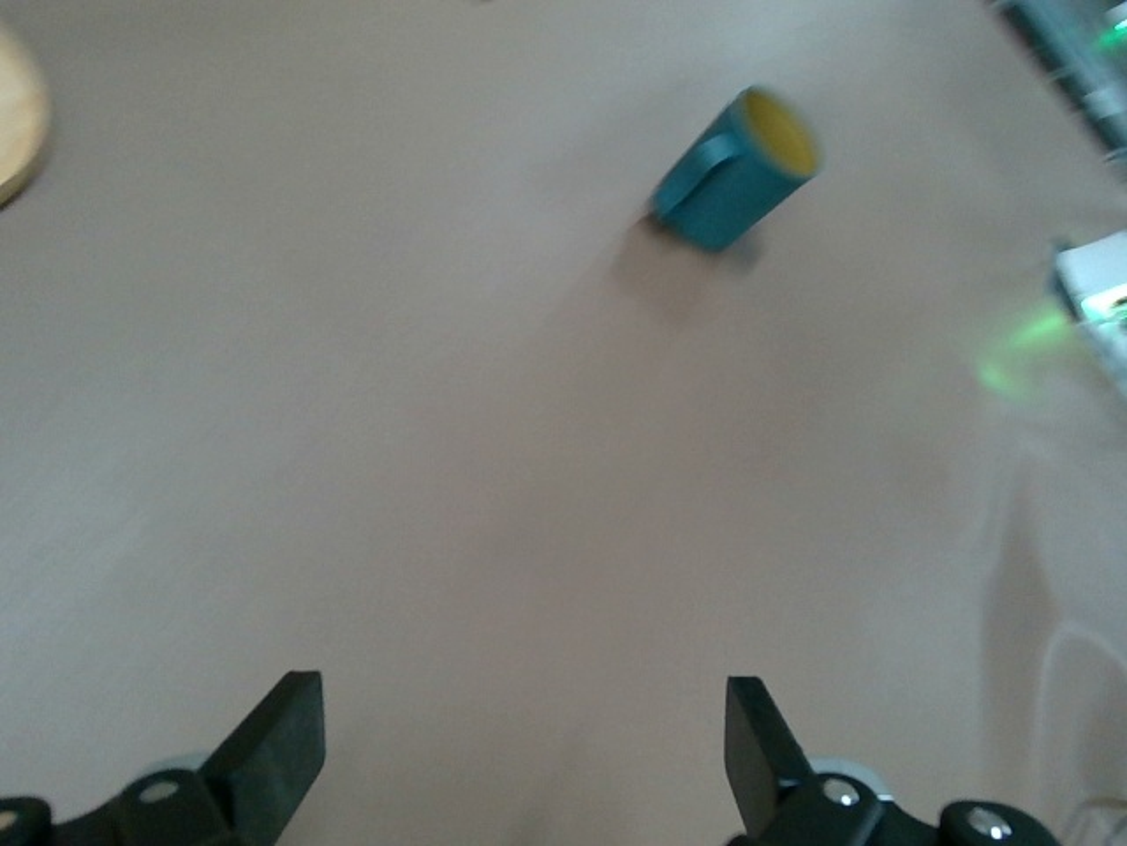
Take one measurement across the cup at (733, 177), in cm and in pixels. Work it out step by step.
True span ≈ 12.2 cm
Edges: (677, 234), (795, 115)
Apparent span = √((795 - 677)² + (234 - 115)²) = 168 px
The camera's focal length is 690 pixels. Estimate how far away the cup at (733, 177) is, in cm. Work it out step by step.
Depth = focal length · true span / apparent span = 690 · 12.2 / 168 = 50.1 cm
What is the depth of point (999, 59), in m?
1.316
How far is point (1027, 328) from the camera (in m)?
0.850
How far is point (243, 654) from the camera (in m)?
0.274
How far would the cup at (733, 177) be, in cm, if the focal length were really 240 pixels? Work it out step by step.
Depth = focal length · true span / apparent span = 240 · 12.2 / 168 = 17.4 cm
